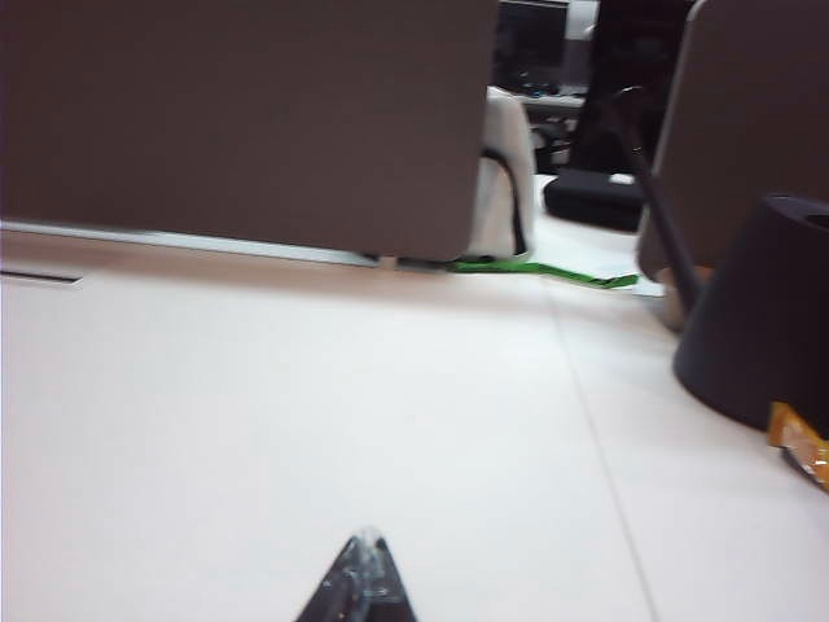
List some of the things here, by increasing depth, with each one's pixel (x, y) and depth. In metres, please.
black cone-shaped holder: [757, 336], 0.479 m
computer monitor: [746, 119], 0.638 m
computer monitor: [337, 125], 0.669 m
white bag: [504, 217], 0.764 m
green strap: [496, 266], 0.769 m
computer monitor: [635, 42], 2.827 m
computer monitor: [530, 34], 3.728 m

